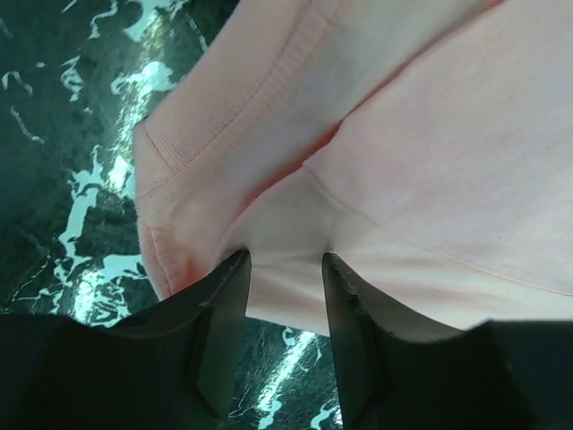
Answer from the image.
### Does aligning the hand with the cloth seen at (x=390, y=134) involve moving right?
A) No B) Yes
B)

### What's the forward offset of the cloth from the fingertips along the tool axis?
30 millimeters

